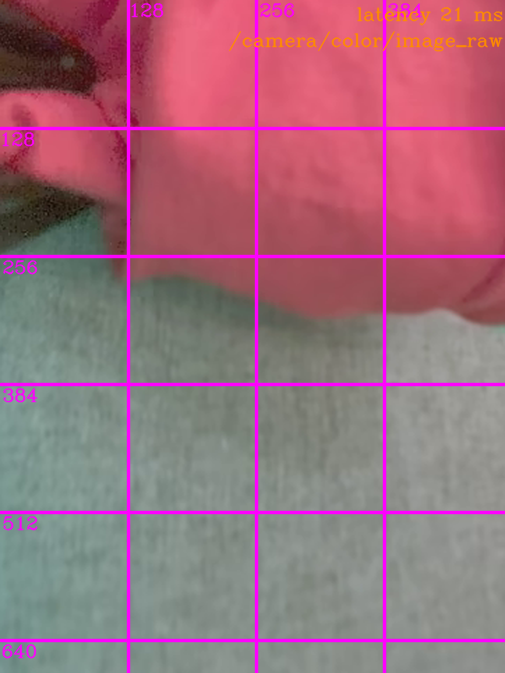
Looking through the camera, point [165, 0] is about 0.071 metres away.
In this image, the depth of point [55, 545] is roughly 0.097 metres.
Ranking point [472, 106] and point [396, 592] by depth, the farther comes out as point [396, 592].
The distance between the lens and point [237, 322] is 0.116 metres.
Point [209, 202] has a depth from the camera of 0.079 metres.
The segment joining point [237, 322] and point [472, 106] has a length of 0.049 metres.
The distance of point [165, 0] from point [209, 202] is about 0.024 metres.
